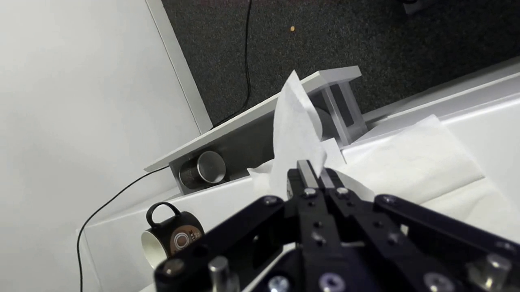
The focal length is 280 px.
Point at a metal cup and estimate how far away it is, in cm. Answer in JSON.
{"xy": [203, 170], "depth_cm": 71.5}
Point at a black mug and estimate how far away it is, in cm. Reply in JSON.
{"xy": [170, 234], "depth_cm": 51.0}
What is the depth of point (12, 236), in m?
0.977
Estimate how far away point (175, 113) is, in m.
1.654
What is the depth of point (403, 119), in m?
0.404
